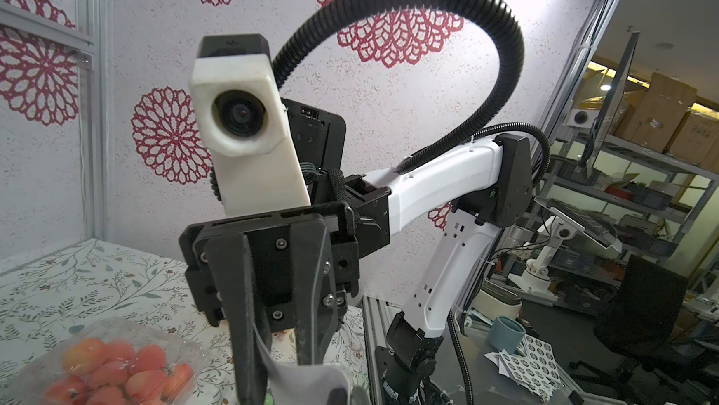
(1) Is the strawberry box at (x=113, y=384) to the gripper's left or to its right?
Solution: left
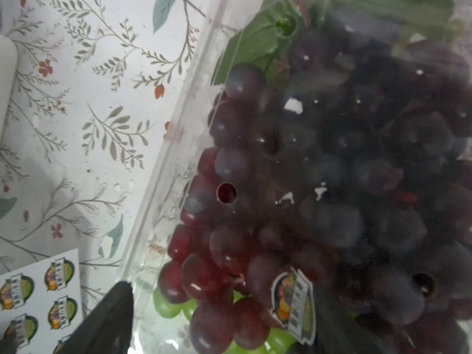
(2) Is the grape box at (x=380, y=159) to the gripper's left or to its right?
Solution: right
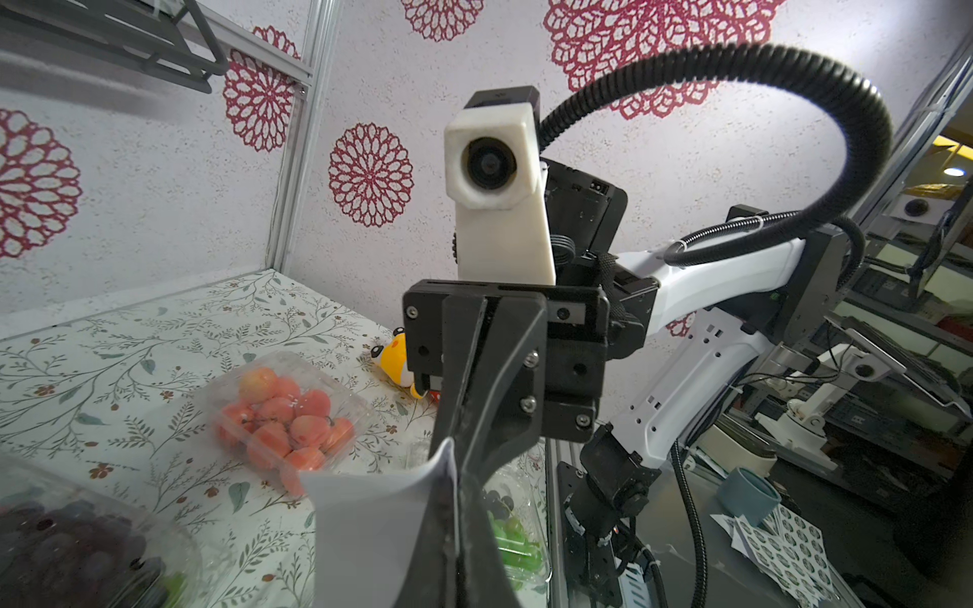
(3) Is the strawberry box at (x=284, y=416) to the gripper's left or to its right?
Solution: left
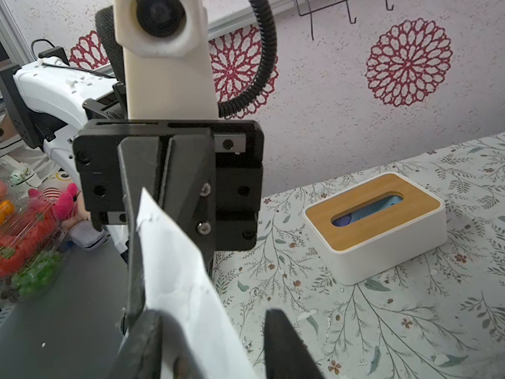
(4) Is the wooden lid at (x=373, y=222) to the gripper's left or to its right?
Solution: right
